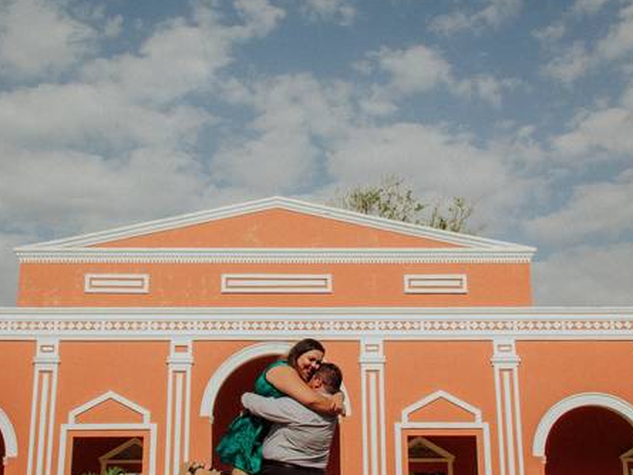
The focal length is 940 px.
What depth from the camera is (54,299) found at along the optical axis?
16.2m

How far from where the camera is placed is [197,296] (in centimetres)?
1622

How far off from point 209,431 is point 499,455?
15.0 feet

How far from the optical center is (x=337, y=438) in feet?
48.9

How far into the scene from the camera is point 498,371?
15.1 m

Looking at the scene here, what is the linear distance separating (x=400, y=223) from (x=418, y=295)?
53.4 inches

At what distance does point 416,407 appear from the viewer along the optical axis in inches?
588

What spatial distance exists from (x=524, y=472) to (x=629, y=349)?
263 cm

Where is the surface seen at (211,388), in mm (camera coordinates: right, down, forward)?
(-1671, 2405, 14940)

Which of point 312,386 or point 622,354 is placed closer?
point 312,386

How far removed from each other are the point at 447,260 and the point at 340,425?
11.9 ft

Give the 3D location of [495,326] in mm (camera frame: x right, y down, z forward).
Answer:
(2909, 1445, 15297)

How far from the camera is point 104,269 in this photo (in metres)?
16.4

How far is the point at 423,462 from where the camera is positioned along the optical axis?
16230mm

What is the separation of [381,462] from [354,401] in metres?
1.02

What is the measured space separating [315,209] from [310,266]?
1.07 metres

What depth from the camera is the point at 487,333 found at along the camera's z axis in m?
15.3

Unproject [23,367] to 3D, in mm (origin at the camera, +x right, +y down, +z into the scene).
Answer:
(-4679, 2079, 15011)

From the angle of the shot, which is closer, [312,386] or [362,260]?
[312,386]

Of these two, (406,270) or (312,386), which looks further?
(406,270)

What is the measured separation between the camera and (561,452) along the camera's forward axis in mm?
16058
